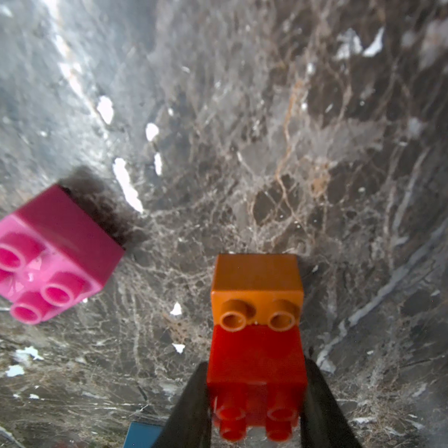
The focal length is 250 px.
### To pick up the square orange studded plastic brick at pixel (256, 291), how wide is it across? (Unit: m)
Around 0.031 metres.

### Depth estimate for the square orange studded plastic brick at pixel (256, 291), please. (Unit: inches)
Around 3.3 inches.

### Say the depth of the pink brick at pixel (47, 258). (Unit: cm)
Around 7.6 centimetres.

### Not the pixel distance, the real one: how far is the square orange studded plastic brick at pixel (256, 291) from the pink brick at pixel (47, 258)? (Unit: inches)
Around 2.6 inches.

